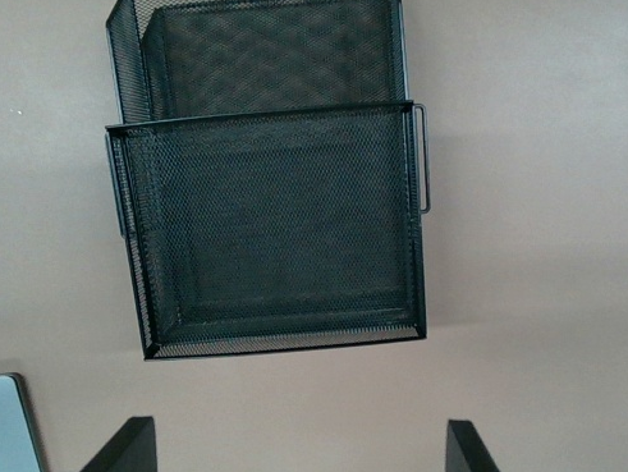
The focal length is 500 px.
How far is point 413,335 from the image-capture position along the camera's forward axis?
1.388 feet

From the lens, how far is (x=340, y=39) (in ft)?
1.751

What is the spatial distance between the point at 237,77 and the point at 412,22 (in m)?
0.198

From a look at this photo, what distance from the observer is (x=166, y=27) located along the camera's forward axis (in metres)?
0.541

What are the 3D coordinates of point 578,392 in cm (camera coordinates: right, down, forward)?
(32.5, 19.1, 58.3)

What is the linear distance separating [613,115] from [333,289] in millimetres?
367

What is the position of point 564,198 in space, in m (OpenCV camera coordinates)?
(0.286, -0.042, 0.551)

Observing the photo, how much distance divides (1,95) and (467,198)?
527 millimetres

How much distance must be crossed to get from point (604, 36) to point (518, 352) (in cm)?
36.8

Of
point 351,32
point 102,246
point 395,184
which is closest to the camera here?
point 395,184

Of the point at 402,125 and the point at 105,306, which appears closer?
the point at 402,125

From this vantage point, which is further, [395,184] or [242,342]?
[395,184]

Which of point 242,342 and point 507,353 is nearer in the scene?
point 242,342

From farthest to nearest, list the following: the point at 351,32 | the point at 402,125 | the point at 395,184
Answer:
the point at 351,32
the point at 395,184
the point at 402,125

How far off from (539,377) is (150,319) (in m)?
0.452

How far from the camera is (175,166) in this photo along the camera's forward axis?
20.06 inches

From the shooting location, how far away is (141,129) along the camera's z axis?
0.409m

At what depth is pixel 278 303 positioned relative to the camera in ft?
1.841

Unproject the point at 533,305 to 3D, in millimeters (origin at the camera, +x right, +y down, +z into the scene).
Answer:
(260, 82, 570)

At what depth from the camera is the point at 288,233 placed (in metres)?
0.544

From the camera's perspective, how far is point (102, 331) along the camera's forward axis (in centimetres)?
59.4

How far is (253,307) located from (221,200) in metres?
0.126

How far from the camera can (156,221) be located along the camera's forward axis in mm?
468
